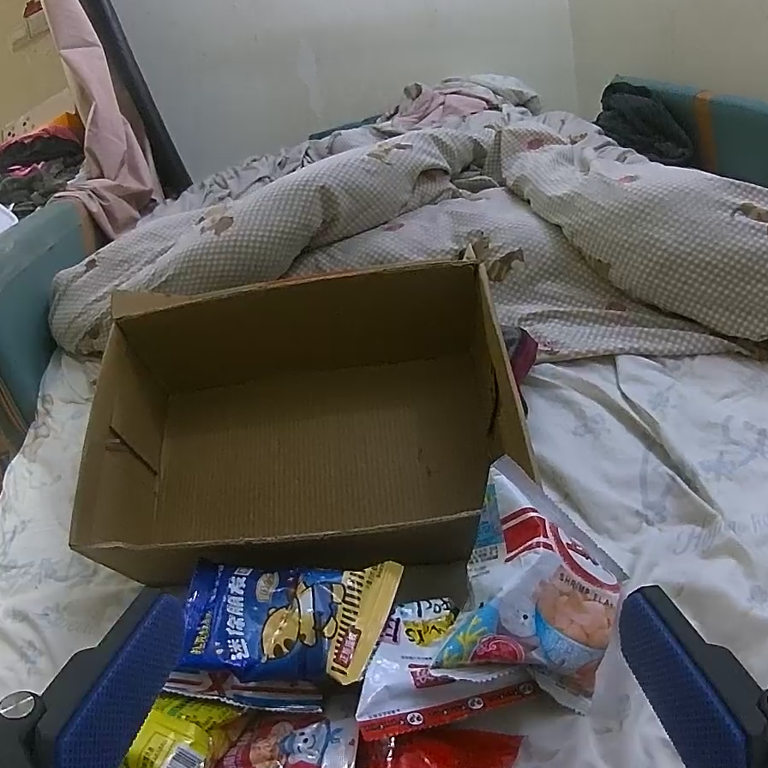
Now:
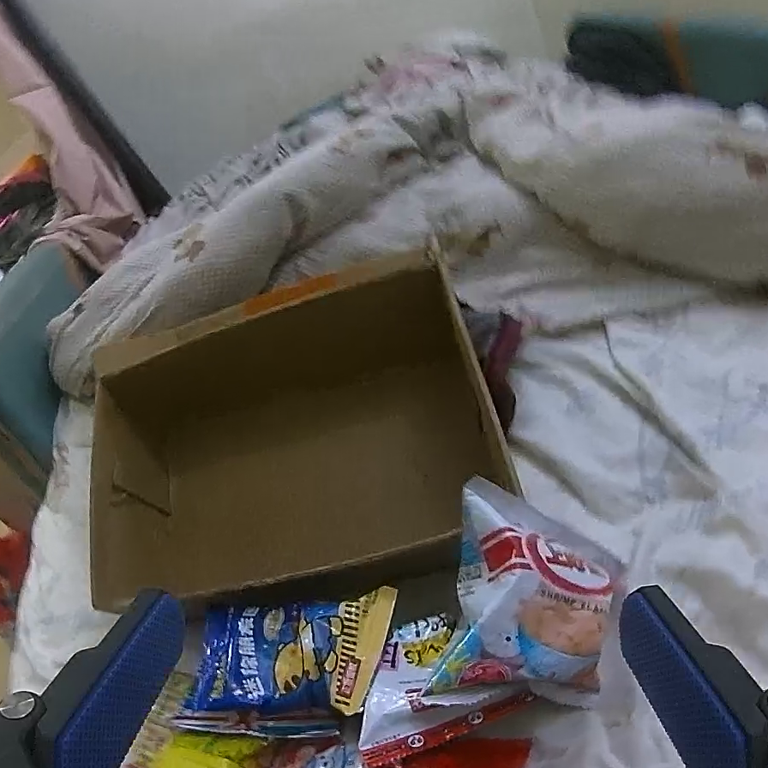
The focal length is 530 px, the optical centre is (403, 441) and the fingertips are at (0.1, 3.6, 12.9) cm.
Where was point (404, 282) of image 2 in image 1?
[441, 274]
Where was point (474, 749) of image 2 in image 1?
[466, 741]
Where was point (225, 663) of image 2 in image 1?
[209, 621]
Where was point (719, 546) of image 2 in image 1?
[716, 568]
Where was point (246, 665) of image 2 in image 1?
[232, 625]
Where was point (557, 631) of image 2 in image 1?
[570, 620]
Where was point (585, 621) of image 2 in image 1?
[596, 613]
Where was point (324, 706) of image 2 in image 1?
[313, 677]
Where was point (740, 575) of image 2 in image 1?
[735, 595]
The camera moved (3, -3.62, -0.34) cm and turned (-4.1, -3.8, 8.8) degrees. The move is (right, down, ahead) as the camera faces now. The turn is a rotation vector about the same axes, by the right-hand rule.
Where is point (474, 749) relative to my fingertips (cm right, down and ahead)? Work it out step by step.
Same point in image 1: (466, 741)
Lens distortion: too large to triangulate
Estimated depth ≈ 23.2 cm
Right of the camera ≈ 3.6 cm
Down from the camera ≈ 15.5 cm
From the fingertips = (right, down, depth) − fingertips = (3.6, 15.5, 23.2) − (0.1, 3.6, 12.9) = (3.5, 11.9, 10.3) cm
Between the fingers? no
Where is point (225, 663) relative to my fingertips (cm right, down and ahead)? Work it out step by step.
Same point in image 1: (209, 621)
Lens distortion: too large to triangulate
Estimated depth ≈ 26.5 cm
Right of the camera ≈ -10.0 cm
Down from the camera ≈ 12.4 cm
From the fingertips = (right, down, depth) − fingertips = (-10.0, 12.4, 26.5) − (0.1, 3.6, 12.9) = (-10.1, 8.8, 13.6) cm
Between the fingers? no
